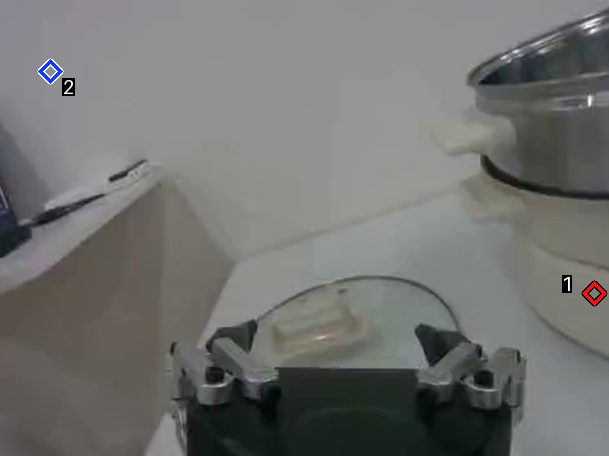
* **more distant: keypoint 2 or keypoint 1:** Keypoint 2
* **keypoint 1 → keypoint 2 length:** 80 cm
